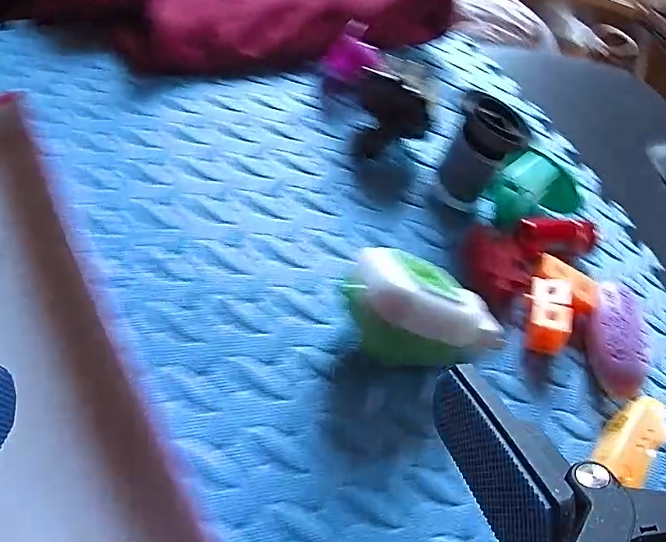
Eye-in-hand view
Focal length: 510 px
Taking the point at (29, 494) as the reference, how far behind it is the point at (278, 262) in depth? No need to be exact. Roughly 0.11m
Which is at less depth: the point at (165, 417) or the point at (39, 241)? The point at (165, 417)
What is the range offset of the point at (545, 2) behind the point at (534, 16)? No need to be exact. Roughly 0.41m
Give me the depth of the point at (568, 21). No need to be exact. Roughly 1.07m
